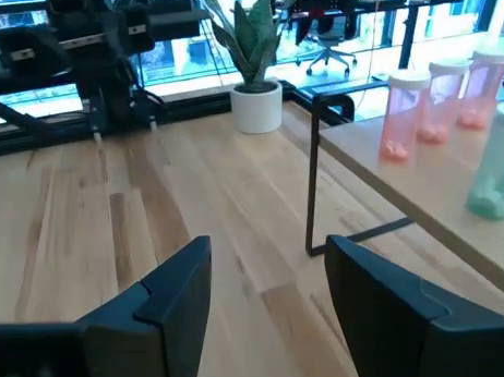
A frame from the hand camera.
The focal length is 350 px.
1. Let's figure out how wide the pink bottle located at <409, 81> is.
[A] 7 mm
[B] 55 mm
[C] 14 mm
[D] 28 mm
D
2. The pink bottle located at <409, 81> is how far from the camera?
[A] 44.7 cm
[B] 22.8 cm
B
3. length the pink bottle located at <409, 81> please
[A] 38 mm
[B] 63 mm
B
